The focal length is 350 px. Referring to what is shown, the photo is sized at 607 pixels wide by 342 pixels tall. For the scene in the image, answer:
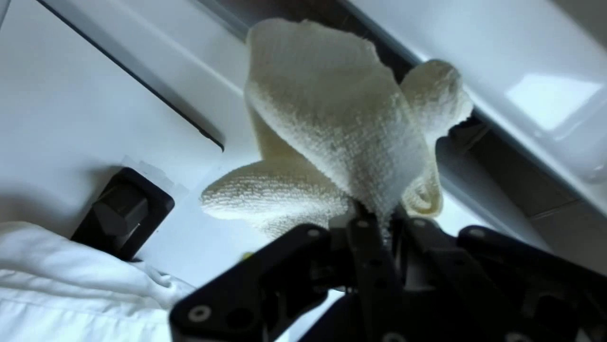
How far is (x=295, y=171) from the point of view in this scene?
0.524 feet

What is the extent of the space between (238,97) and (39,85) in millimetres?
177

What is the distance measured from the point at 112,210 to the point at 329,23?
0.786 feet

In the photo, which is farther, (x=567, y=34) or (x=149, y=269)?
(x=149, y=269)

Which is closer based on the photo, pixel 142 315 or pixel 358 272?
pixel 358 272

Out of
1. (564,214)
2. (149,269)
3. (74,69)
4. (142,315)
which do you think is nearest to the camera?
(74,69)

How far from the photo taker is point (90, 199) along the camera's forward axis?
352mm

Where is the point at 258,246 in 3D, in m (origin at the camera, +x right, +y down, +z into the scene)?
(-0.048, 0.076, 0.357)

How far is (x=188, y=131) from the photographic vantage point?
1.014ft

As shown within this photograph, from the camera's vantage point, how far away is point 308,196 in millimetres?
158

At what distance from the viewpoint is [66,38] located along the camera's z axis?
0.28 metres

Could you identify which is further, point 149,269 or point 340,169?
point 149,269

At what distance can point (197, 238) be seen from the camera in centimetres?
36.1

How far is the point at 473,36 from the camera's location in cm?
25.2

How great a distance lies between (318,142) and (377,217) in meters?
0.04

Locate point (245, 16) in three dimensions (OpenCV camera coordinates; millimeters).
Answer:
(-48, -125, 279)

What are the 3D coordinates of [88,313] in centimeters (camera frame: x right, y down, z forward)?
(-18.6, 12.1, 29.9)

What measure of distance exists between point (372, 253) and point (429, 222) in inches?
1.51

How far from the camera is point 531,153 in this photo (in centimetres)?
28.8

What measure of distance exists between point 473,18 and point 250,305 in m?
0.25

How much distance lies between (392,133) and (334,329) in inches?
3.38

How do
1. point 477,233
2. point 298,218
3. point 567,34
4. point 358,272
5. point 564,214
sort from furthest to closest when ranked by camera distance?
point 564,214 → point 567,34 → point 298,218 → point 477,233 → point 358,272

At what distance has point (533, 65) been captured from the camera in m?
0.26
